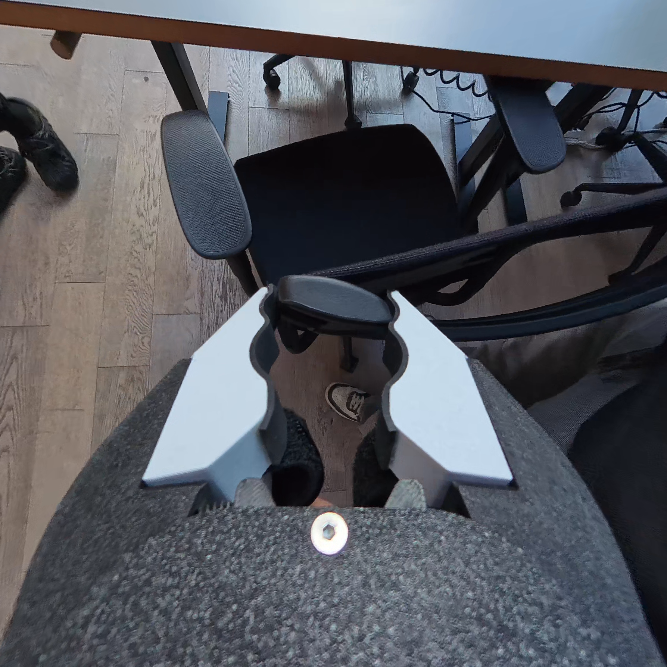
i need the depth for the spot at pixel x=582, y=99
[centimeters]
91
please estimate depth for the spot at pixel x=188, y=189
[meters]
0.45
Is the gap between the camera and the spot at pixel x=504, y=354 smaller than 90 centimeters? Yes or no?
Yes
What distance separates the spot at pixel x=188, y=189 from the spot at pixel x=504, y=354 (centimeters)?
58
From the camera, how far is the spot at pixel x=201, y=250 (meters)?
0.44
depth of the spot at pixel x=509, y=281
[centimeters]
122
